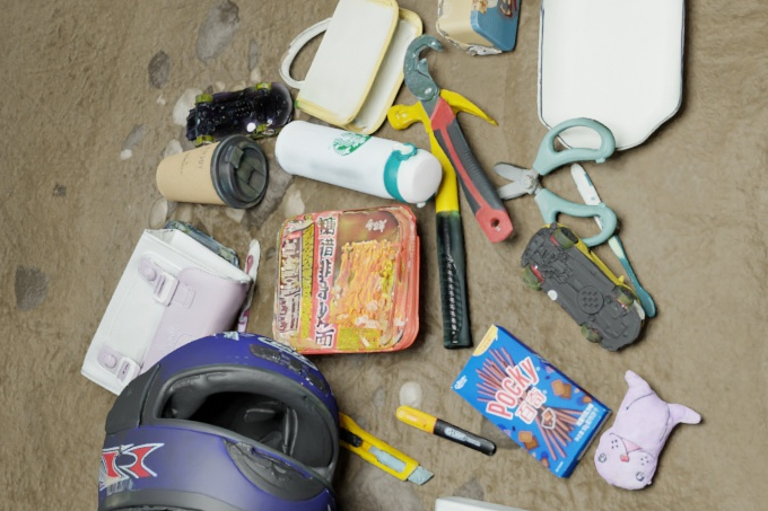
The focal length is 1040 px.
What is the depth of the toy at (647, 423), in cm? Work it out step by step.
Edge pixels: (662, 399), (609, 484)
Actual size across the view ≈ 9.8 cm
Apparent size = sqrt((662 - 609)^2 + (484 - 399)^2) = 100 px
Depth = focal length * actual size / apparent size = 1040 * 9.8 / 100 = 101.9 cm
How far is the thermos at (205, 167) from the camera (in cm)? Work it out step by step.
Edge pixels: (155, 172), (268, 172)
Actual size across the view ≈ 14.2 cm
Apparent size = 268 - 155 = 113 px
Depth = focal length * actual size / apparent size = 1040 * 14.2 / 113 = 130.7 cm
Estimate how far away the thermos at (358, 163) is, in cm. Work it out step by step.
Edge pixels: (275, 142), (441, 181)
Actual size across the view ≈ 19.5 cm
Apparent size = sqrt((441 - 275)^2 + (181 - 142)^2) = 171 px
Depth = focal length * actual size / apparent size = 1040 * 19.5 / 171 = 118.6 cm
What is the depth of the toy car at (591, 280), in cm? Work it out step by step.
Edge pixels: (530, 238), (639, 338)
Actual size across the view ≈ 15.2 cm
Apparent size = sqrt((639 - 530)^2 + (338 - 238)^2) = 148 px
Depth = focal length * actual size / apparent size = 1040 * 15.2 / 148 = 106.8 cm
